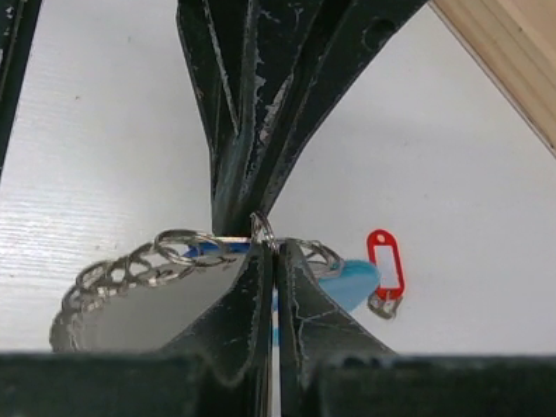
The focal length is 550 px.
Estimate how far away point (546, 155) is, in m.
0.454
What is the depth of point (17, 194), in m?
0.312
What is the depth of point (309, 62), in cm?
14.0
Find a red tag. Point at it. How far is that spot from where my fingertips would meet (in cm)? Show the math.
Where the fingertips would meet: at (278, 253), depth ~ 14.9 cm
Red tag: at (384, 252), depth ~ 36.8 cm
Ahead = object depth - fingertip depth = 36.8 - 14.9 = 21.9 cm
Right of the fingertips ~ 6.8 cm
Down from the fingertips ~ 2.4 cm
Straight-line distance = sqrt(ahead**2 + right**2 + down**2) = sqrt(21.9**2 + 6.8**2 + 2.4**2) = 23.1 cm
